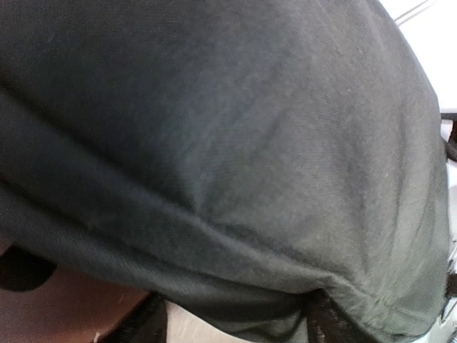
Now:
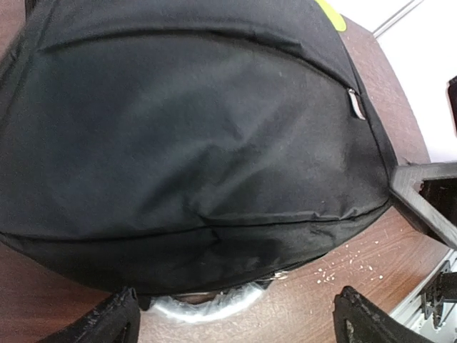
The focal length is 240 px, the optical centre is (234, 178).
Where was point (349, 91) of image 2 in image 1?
moved
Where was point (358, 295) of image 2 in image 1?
on the gripper
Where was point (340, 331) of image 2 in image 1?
on the gripper
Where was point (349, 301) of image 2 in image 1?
on the gripper
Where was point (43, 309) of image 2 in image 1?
out of view
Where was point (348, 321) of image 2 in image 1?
on the gripper
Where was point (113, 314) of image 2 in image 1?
on the gripper
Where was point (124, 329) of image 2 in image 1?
on the gripper
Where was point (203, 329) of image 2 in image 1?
out of view
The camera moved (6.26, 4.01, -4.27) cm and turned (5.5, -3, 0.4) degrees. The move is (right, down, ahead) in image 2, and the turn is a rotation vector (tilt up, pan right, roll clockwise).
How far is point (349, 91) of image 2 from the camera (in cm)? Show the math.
Same point in image 1: it moved, so can't triangulate
Estimated depth ≈ 18.2 cm
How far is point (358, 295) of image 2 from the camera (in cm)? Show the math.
Same point in image 1: it moves with the camera, so can't triangulate
Estimated depth ≈ 8.0 cm
